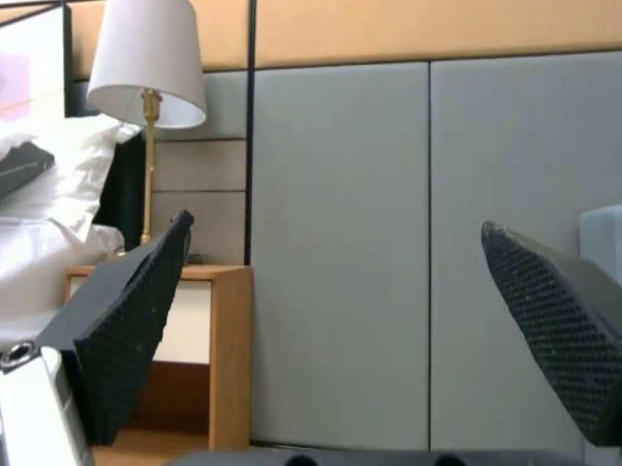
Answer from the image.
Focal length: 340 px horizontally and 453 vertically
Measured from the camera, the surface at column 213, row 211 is 42.2 inches away.
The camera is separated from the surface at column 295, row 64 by 41.4 inches.
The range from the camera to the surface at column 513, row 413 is 36.1 inches.
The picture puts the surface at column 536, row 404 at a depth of 35.7 inches.
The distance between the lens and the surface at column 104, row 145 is 39.5 inches.
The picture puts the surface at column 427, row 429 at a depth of 37.7 inches.
